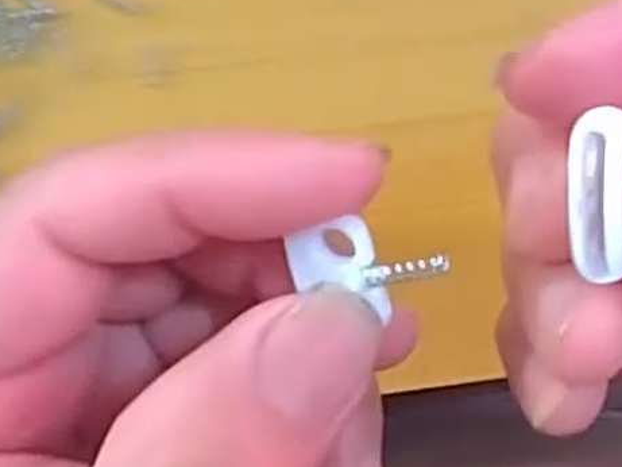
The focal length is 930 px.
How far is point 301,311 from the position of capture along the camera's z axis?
0.405 feet

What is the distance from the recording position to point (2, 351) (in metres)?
0.125

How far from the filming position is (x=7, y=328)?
124 millimetres

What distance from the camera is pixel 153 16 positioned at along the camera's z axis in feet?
0.793

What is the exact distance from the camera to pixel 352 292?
12.5 centimetres

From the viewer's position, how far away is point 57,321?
5.02 inches

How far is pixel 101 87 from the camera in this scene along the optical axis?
0.815 feet
